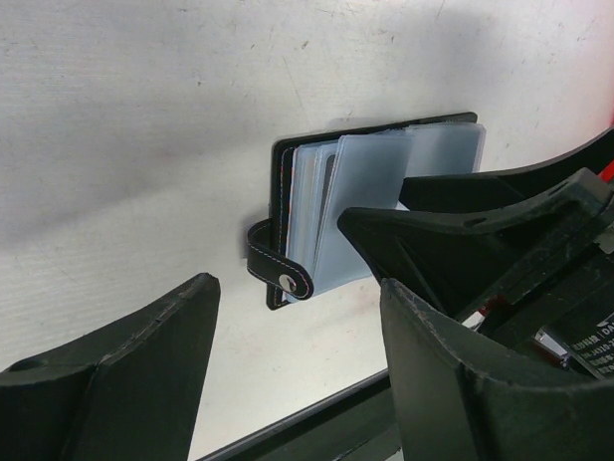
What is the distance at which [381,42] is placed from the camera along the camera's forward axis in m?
0.217

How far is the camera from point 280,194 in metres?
0.217

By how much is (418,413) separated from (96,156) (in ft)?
0.467

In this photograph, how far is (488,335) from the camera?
7.45 inches

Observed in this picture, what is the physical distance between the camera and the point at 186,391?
11.5 centimetres

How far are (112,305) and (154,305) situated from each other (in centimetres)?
9.8

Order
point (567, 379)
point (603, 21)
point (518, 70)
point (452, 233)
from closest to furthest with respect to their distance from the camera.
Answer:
point (567, 379)
point (452, 233)
point (518, 70)
point (603, 21)

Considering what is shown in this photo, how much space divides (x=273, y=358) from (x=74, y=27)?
215mm

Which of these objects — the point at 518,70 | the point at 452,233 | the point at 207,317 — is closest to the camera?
the point at 207,317

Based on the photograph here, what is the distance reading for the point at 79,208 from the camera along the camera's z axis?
168 mm

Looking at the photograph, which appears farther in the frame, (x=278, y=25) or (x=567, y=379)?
(x=278, y=25)

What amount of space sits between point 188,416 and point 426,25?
219 mm

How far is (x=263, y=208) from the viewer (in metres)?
0.222

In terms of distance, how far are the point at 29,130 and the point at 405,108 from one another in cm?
18.7

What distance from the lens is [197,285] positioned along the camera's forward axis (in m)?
0.131

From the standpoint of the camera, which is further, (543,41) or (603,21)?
(603,21)

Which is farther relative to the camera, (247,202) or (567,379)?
(247,202)

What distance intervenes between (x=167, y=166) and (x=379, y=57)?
12.1 cm

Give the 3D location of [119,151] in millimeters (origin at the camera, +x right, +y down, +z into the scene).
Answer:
(-72, -30, 167)

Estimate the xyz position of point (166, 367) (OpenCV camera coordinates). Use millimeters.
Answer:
(-33, 32, 100)

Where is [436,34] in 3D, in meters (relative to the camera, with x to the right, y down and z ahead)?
(0.072, -0.108, 0.237)

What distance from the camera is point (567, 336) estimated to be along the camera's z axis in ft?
0.573

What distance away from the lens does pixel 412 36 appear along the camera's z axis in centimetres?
22.7
